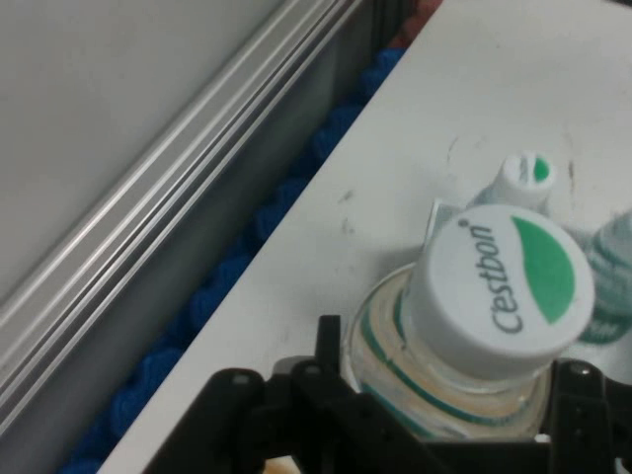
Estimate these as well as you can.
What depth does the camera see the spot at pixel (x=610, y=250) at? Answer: 38.2 cm
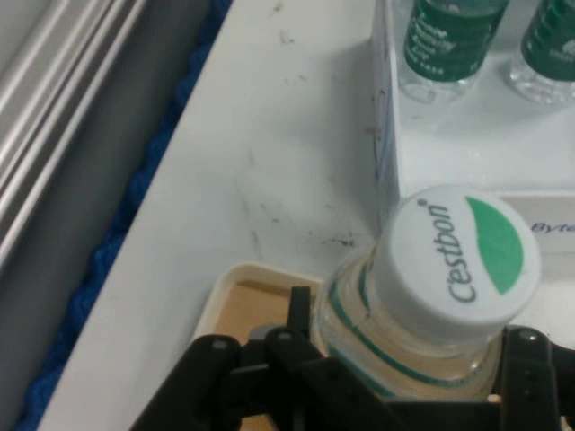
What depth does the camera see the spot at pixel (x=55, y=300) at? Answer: 54.6 cm
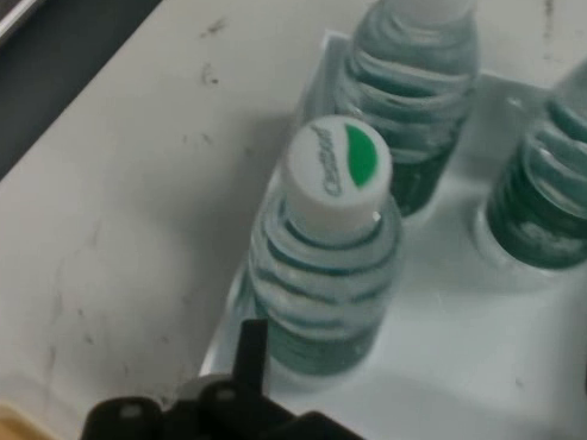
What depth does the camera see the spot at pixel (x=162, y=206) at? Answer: 40.9 cm
